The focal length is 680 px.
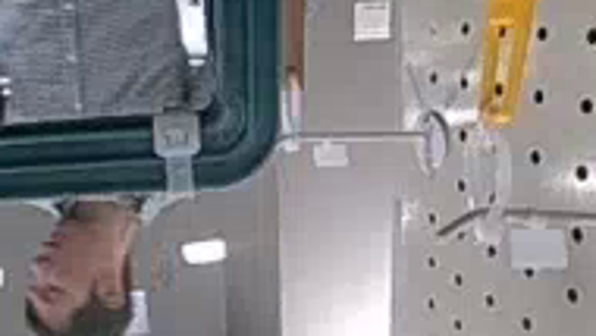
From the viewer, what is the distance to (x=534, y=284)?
0.36 meters

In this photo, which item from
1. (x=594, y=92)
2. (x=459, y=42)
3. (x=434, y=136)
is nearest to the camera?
(x=594, y=92)

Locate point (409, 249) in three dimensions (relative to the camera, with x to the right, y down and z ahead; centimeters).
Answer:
(7.0, 5.4, 46.8)

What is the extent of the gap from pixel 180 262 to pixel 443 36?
3.06 meters

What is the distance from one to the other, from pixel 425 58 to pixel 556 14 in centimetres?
10.6

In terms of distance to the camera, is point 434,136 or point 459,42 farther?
point 434,136

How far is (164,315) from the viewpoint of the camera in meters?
3.30

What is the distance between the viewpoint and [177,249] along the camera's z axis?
131.88 inches

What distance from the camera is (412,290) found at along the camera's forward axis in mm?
472

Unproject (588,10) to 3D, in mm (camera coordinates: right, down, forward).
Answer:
(116, -64, 306)

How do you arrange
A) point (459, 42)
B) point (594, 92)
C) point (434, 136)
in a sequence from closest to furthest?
1. point (594, 92)
2. point (459, 42)
3. point (434, 136)

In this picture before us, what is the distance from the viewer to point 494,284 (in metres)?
0.39

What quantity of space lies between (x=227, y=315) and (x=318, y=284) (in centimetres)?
91.7

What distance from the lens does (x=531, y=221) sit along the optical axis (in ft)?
0.79

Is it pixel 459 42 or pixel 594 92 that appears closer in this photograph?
pixel 594 92

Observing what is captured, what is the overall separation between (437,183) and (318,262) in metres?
2.02

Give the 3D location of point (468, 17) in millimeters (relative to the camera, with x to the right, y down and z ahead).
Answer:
(86, -79, 378)

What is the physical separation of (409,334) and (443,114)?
162mm

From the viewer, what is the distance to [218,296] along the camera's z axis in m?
3.36

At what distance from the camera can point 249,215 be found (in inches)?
105.34

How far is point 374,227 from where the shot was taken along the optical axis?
2.43 meters

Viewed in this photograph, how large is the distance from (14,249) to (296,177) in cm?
211.8
